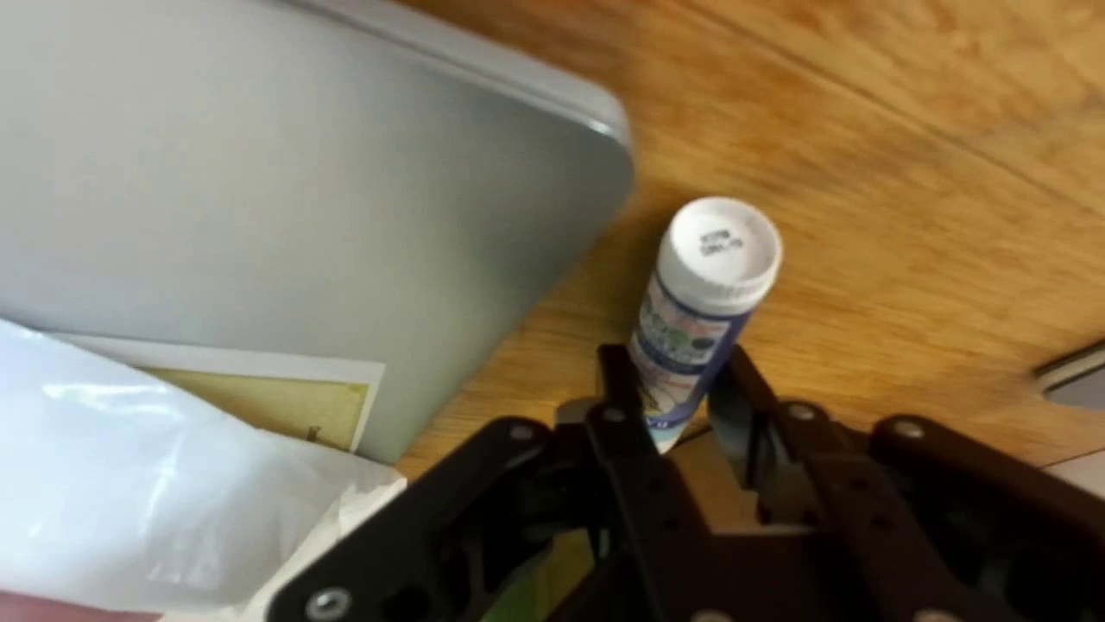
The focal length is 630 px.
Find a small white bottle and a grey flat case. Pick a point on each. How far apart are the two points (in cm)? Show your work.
Small white bottle: at (720, 260), depth ≈ 11.3 cm
Grey flat case: at (302, 199), depth ≈ 10.2 cm
Gap in the image plane ≈ 7.1 cm
Depth gap = 11.3 - 10.2 = 1.1 cm
Straight-line distance = √(gap in the image plane² + depth gap²) = √(7.1² + 1.1²) = 7.2 cm
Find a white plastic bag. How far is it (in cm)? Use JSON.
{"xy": [154, 491], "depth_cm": 12.5}
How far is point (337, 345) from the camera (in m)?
0.139
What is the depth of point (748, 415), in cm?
13.7
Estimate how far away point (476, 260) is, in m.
0.119
